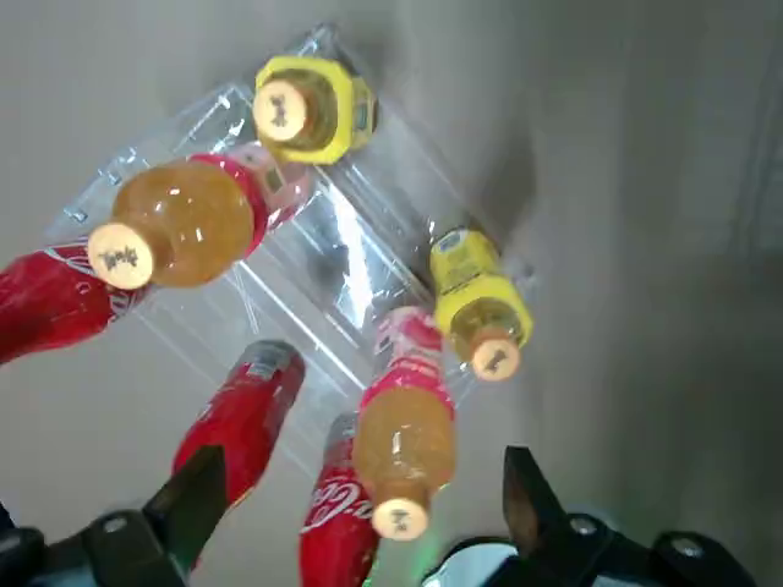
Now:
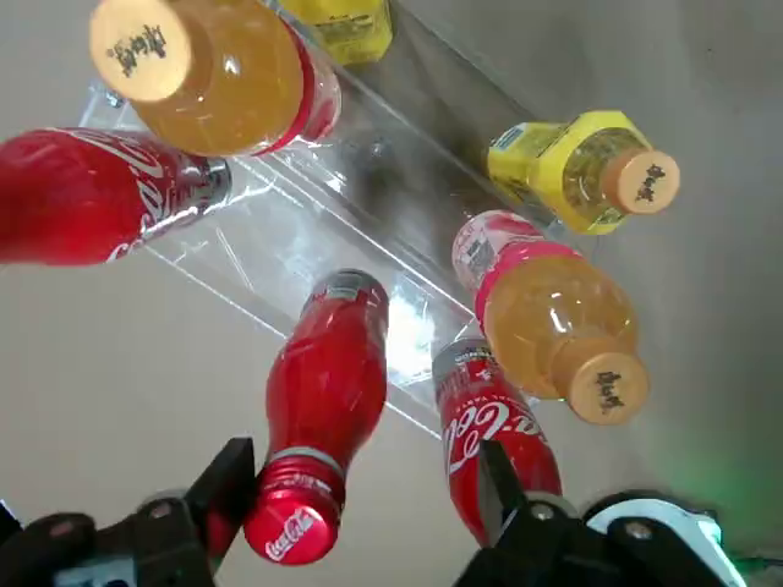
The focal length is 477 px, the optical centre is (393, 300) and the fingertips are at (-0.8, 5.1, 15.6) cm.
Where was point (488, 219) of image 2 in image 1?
[406, 317]
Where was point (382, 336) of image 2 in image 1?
[283, 412]
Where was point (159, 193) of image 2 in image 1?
[127, 298]
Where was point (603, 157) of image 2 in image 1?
[477, 324]
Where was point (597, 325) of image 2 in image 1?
[420, 464]
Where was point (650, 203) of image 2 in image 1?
[493, 374]
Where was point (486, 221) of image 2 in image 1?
[403, 319]
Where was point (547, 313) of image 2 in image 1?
[393, 439]
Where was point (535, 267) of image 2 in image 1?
[401, 396]
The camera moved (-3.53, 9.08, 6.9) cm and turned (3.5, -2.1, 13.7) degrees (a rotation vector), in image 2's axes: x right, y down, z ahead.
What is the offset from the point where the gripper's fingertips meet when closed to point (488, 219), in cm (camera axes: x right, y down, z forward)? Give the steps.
Same point in image 1: (406, 317)
Lens distortion: small
With the camera's turn undone = (406, 317) rotated by (-3.5, 2.1, -13.7) degrees = (431, 340)
Shift in y = 340 - 219 = 121 px
Pixels from centre = 340 - 300 = 40 px
Depth = (focal length * move down - pixels from centre * move ahead) / shift = (477 * 9.08 - 40 * 6.9) / 121 = (4331.16 - 276) / 121 = 4055.16 / 121 = 33.5 cm
Right of the camera = (x - centre x) * depth / focal length = (488 - 393) * 33.5 / 477 = 6.7 cm
Down from the camera = (y - centre y) * depth / focal length = (219 - 300) * 33.5 / 477 = -5.7 cm
Offset = (right, down, depth) - fingertips = (6.7, -5.7, 33.5) - (-0.8, 5.1, 15.6) = (7.5, -10.8, 17.9) cm
Would closing now pinch that exact spot? no
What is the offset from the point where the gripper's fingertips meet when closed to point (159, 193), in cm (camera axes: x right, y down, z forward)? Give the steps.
Same point in image 1: (127, 298)
Lens distortion: small
With the camera's turn undone = (127, 298) rotated by (-3.5, 2.1, -13.7) degrees = (158, 387)
Shift in y = 387 - 193 = 194 px
Pixels from centre = 387 - 300 = 87 px
Depth = (focal length * move down - pixels from centre * move ahead) / shift = (477 * 9.08 - 87 * 6.9) / 194 = (4331.16 - 600.3) / 194 = 3730.86 / 194 = 19.2 cm
Right of the camera = (x - centre x) * depth / focal length = (159 - 393) * 19.2 / 477 = -9.4 cm
Down from the camera = (y - centre y) * depth / focal length = (193 - 300) * 19.2 / 477 = -4.3 cm
Offset = (right, down, depth) - fingertips = (-9.4, -4.3, 19.2) - (-0.8, 5.1, 15.6) = (-8.6, -9.4, 3.6) cm
Would closing now pinch that exact spot? no
